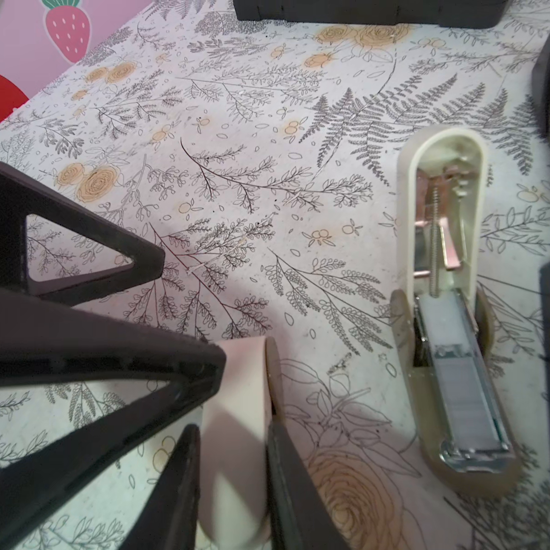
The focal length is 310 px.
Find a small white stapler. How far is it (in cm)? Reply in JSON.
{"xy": [442, 327], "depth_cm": 11.2}
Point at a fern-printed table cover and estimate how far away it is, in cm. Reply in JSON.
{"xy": [219, 130], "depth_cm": 24.9}
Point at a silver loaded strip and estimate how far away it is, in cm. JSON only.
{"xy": [476, 448], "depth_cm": 9.6}
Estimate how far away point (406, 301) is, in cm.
11.6
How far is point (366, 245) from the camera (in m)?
0.161
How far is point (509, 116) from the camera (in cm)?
17.7
